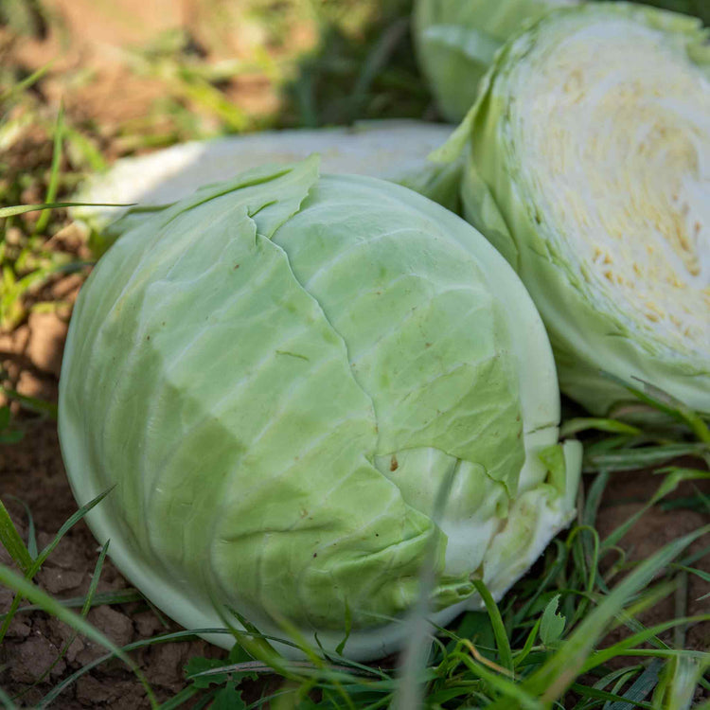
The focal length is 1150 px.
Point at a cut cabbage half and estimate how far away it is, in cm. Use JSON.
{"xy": [274, 148], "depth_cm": 58.4}
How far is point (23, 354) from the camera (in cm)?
50.6
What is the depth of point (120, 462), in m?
0.394
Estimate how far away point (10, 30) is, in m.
0.661
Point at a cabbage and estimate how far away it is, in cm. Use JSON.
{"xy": [312, 407], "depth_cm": 37.4}
